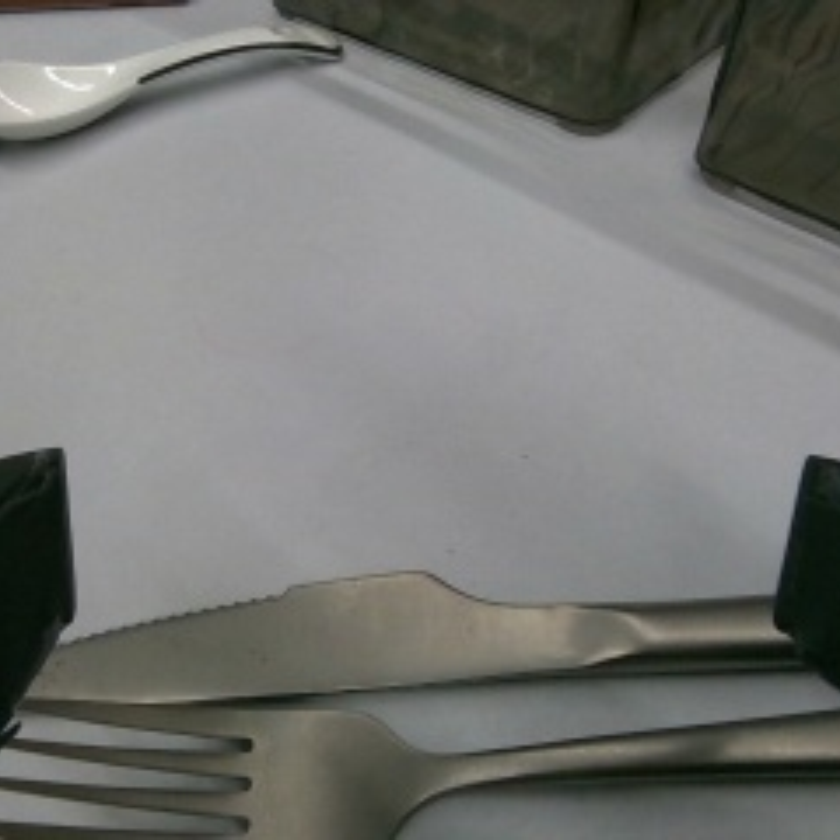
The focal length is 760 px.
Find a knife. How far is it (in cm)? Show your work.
Pixel: (379, 631)
Edges: (406, 572), (413, 683)
Size in pixels = √((413 - 406)² + (683 - 572)²) = 111 px
Actual size ≈ 2.0 cm
Depth = focal length · actual size / size in pixels = 760 · 2.0 / 111 = 13.7 cm
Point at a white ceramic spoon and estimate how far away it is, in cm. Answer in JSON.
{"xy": [15, 99], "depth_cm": 24.5}
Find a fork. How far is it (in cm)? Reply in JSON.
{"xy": [327, 775], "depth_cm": 11.7}
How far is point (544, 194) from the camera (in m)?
0.199
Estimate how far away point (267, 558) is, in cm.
14.3
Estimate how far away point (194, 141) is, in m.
0.238
